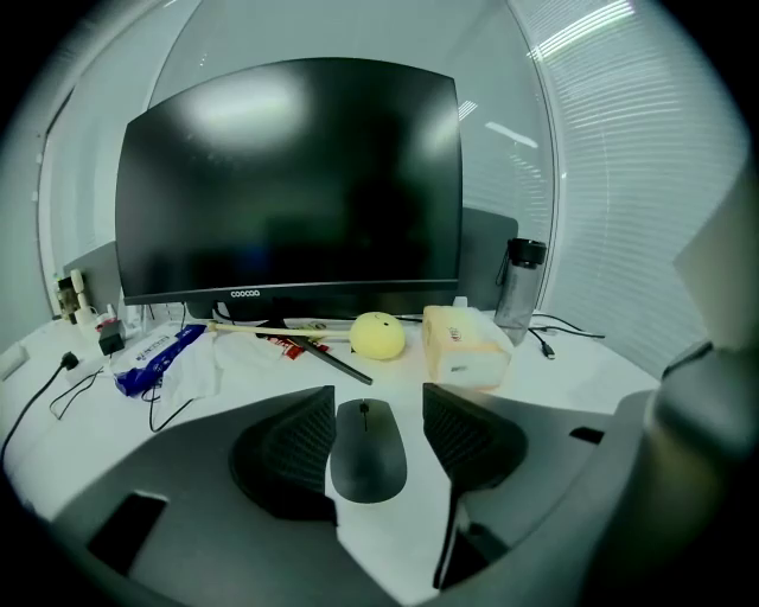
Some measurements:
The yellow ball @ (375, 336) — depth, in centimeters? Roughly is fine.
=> The depth is 25 centimeters.
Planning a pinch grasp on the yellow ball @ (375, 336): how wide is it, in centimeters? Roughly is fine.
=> Roughly 8 centimeters.
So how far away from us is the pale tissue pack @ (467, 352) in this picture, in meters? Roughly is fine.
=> About 0.19 meters.
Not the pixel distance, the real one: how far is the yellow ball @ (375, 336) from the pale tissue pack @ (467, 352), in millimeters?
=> It's about 122 millimeters.
